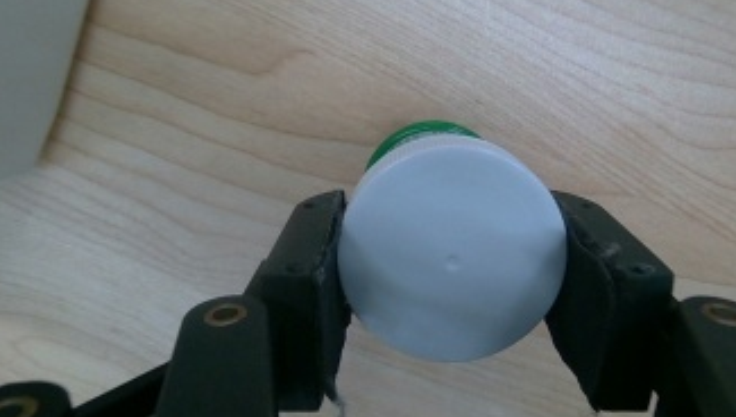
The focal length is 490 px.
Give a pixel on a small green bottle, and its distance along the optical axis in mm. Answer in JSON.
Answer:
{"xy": [447, 257], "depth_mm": 87}

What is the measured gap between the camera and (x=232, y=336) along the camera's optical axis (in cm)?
6.7

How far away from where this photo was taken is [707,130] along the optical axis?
5.66 inches

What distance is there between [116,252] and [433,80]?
115 millimetres

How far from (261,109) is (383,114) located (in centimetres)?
3.7

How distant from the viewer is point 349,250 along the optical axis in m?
0.090

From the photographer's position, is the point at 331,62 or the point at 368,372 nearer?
the point at 331,62

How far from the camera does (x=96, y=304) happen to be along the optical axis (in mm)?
170

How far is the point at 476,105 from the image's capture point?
0.482 ft

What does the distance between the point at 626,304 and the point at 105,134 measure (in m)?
0.151

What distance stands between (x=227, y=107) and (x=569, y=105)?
4.08 inches

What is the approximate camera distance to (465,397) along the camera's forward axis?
0.170 meters

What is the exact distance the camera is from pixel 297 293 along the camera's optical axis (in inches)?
2.91

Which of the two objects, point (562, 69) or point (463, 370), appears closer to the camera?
point (562, 69)

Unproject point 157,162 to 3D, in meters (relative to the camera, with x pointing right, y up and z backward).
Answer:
(-0.065, 0.014, -0.157)

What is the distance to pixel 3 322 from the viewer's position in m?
0.174

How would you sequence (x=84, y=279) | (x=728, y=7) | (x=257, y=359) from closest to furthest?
(x=257, y=359) < (x=728, y=7) < (x=84, y=279)

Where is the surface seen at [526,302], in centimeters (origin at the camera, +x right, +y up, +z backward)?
(2.9, -1.7, -8.9)
